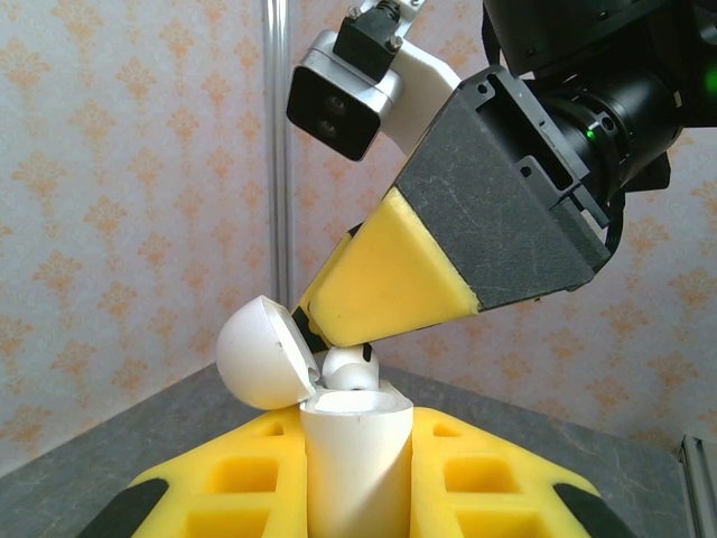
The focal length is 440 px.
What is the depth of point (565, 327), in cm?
67.6
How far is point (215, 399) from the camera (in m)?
0.682
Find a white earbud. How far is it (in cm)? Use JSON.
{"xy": [350, 369], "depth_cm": 10.2}
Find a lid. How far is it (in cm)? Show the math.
Pixel: (264, 359)
Opposite edges: (237, 311), (288, 406)
Size in pixels = √((288 - 237)² + (406 - 311)²) = 108 px
True size ≈ 1.9 cm
Distance = focal length · true size / size in pixels = 440 · 1.9 / 108 = 7.7 cm
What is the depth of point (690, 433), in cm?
62.1
